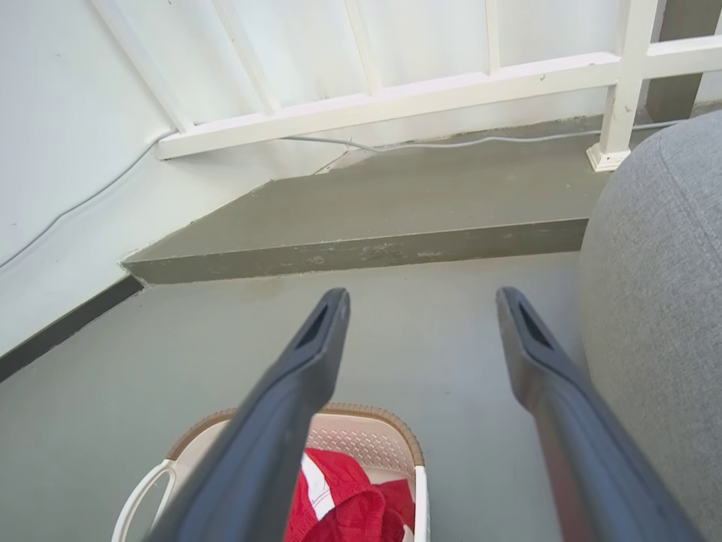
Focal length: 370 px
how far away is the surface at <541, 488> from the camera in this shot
38.6 centimeters
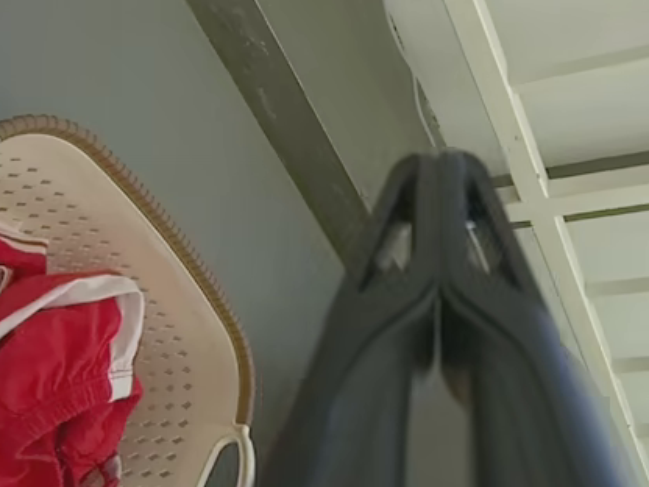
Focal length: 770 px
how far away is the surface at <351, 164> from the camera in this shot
92.7 centimeters
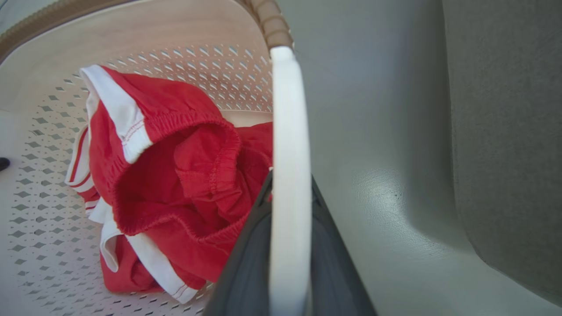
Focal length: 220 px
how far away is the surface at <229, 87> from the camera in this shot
19.3 centimeters
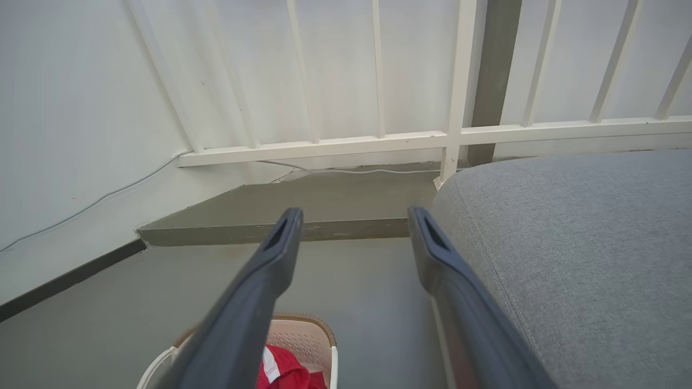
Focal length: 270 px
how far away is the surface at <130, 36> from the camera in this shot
67.3 centimeters
